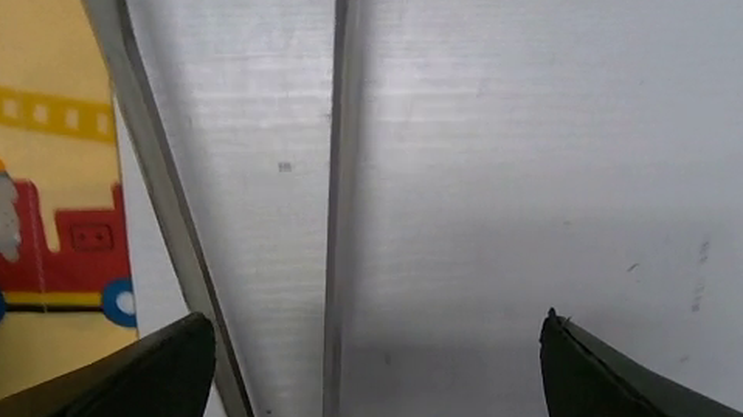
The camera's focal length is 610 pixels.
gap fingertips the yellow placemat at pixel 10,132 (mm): 154
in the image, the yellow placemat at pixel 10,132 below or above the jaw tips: above
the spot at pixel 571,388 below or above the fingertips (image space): below
